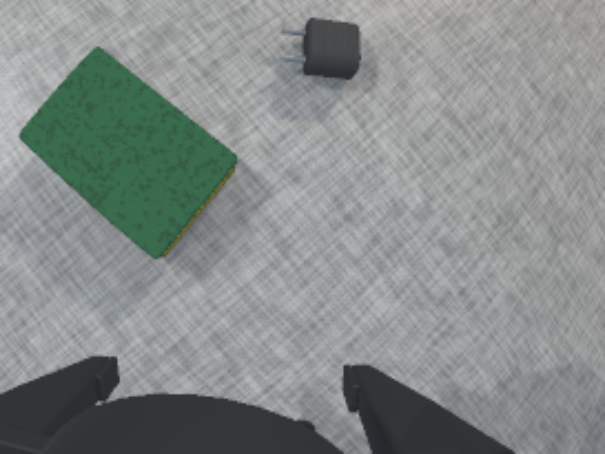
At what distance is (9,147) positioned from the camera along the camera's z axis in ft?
0.73

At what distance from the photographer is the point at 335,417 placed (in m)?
0.26

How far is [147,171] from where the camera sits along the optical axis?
210mm

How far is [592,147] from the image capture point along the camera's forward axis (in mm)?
311

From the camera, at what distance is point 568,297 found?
0.972 ft

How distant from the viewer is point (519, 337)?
0.28 metres

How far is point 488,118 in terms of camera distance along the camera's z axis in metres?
0.29
